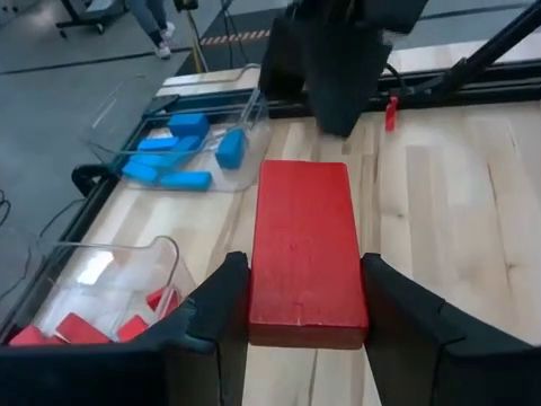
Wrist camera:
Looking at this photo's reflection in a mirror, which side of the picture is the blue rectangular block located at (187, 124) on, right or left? right
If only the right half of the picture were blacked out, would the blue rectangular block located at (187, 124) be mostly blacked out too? no
